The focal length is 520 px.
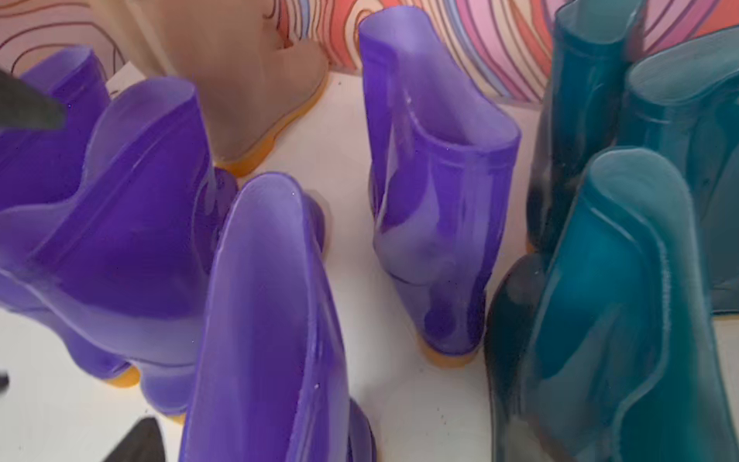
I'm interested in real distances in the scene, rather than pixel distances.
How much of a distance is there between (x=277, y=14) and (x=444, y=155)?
588 mm

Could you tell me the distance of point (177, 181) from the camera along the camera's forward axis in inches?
13.69

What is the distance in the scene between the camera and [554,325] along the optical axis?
0.320m

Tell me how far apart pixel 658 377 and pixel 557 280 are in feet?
0.337

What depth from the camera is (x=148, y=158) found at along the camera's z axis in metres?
0.317

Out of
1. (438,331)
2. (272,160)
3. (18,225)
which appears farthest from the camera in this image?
(272,160)

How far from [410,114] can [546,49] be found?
42.9 cm

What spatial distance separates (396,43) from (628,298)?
199 millimetres

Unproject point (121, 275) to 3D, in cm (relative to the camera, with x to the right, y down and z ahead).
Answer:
(-15.4, 2.4, 32.1)

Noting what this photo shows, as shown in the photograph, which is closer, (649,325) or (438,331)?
(649,325)

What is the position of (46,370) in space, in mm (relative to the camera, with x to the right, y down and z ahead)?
(-324, 127, 527)

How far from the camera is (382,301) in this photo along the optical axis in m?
0.539

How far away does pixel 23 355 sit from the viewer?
53.9cm

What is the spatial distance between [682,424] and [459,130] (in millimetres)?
154

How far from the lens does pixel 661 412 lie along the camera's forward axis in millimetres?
205

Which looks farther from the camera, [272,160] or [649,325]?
[272,160]

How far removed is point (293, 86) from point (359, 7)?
0.150m

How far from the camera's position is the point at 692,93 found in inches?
11.24

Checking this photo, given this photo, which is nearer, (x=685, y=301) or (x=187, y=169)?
(x=685, y=301)

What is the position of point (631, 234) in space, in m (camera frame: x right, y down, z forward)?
(0.120, -0.001, 0.250)

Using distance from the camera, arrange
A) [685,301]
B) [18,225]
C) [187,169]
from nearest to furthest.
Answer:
[685,301] < [18,225] < [187,169]

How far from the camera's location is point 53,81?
13.54 inches

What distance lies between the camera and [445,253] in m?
0.367
